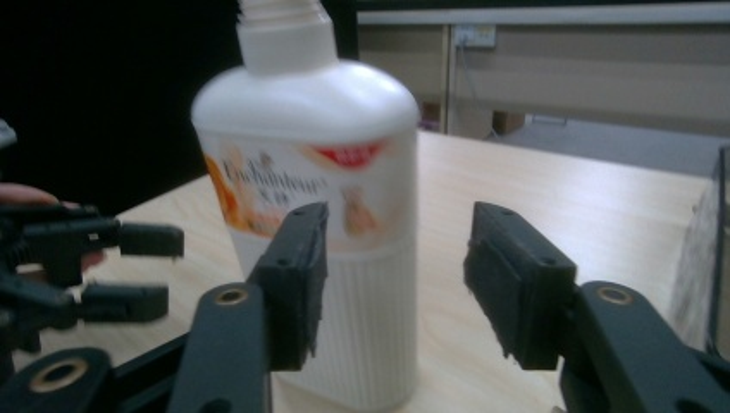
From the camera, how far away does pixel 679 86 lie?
1220 mm

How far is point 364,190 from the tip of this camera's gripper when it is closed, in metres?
0.034

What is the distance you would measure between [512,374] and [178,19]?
115.9cm

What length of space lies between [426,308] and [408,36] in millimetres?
1682

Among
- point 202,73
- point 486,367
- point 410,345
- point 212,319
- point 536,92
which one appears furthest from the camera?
point 536,92

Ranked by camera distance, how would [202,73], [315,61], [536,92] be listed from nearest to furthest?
[315,61] < [202,73] < [536,92]

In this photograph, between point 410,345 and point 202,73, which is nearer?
point 410,345

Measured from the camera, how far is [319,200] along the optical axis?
0.486 ft

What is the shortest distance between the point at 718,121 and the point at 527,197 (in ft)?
4.287

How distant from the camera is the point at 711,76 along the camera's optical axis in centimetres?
116.7

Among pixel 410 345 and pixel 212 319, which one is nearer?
pixel 212 319

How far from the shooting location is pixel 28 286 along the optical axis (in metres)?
0.187

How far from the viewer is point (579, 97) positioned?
1.405 m

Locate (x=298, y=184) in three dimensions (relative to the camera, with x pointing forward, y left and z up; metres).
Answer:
(0.147, 0.026, 0.008)

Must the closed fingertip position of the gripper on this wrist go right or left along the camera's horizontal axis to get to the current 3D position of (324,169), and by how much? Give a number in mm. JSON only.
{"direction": "left", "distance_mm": 24}

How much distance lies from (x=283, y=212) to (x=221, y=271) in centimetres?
20.4

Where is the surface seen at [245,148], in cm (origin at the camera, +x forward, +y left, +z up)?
(14.9, 4.8, 2.3)

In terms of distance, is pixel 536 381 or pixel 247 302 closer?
pixel 247 302

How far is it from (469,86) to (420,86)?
0.246 meters

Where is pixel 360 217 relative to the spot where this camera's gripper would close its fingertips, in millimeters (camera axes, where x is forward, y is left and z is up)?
(37, 10, 2)

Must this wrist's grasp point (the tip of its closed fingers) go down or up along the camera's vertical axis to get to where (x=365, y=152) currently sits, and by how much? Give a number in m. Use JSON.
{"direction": "up", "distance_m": 0.026}

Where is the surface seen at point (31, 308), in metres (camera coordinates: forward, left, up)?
(0.181, 0.162, -0.050)

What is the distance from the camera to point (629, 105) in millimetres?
1324

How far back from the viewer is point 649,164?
176.9 centimetres

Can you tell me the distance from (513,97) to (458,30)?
14.32 inches

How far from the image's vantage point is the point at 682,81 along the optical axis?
121.0cm

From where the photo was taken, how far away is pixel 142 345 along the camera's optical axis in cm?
26.8
